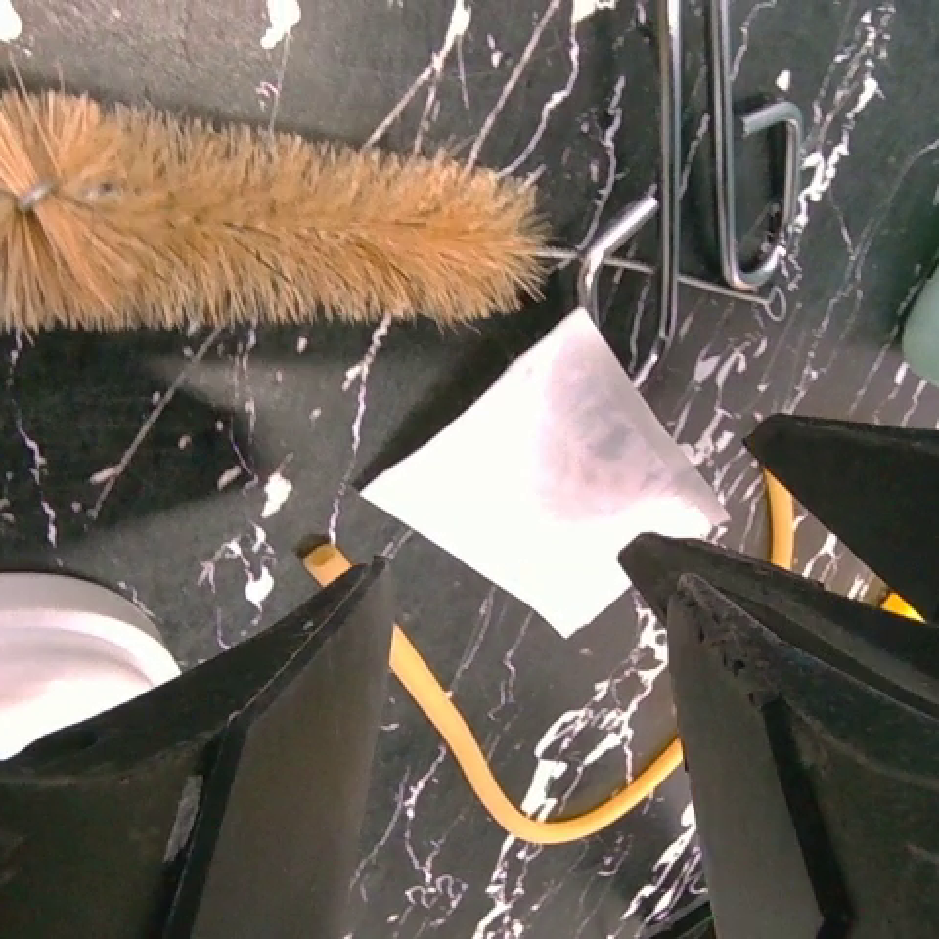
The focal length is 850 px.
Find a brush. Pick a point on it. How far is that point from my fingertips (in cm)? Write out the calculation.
Where the fingertips would meet: at (523, 578), depth ≈ 14.9 cm
Brush: at (122, 216), depth ≈ 9.6 cm
Forward = object depth − fingertip depth = 9.6 − 14.9 = -5.3 cm
Right of the fingertips ≈ -4.5 cm
Down from the fingertips ≈ -4.8 cm
Distance = √(forward² + right² + down²) = √((-5.3)² + (-4.5)² + (-4.8)²) = 8.4 cm
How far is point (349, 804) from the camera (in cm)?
11.2
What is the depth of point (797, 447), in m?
0.222
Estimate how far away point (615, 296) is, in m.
0.195
